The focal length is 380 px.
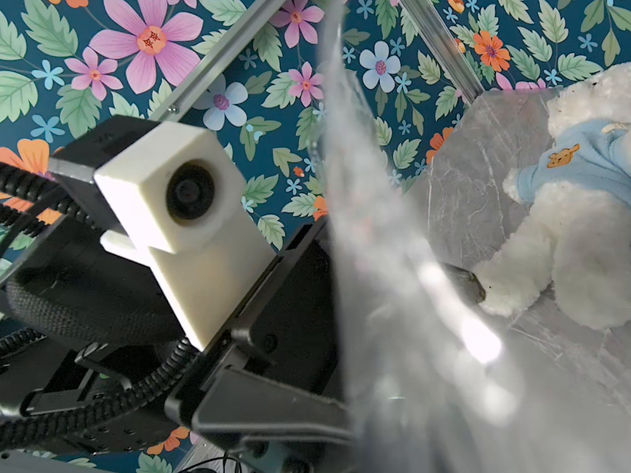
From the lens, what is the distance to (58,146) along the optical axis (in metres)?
0.645

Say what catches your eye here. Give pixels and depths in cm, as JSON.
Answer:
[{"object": "white teddy bear", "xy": [592, 194], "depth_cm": 30.4}]

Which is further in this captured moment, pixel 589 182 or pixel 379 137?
pixel 379 137

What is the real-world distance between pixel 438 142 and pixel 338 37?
0.298 meters

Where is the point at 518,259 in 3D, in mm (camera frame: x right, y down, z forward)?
(209, 22, 352)

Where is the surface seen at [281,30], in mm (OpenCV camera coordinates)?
(-52, -334, 678)

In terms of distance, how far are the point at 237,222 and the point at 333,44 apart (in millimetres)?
637

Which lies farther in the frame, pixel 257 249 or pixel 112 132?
pixel 257 249

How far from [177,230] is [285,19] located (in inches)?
25.25

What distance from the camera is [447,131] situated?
81.3cm

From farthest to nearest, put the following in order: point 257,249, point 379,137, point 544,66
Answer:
point 379,137 > point 544,66 > point 257,249

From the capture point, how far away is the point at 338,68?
716mm

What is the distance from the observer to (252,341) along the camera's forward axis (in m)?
0.157

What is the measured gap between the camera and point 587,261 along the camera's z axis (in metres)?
0.261

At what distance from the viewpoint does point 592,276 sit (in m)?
0.245

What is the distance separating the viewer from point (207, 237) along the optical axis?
144 mm

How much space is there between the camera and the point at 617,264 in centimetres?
24.9

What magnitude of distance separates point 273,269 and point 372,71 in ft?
2.158
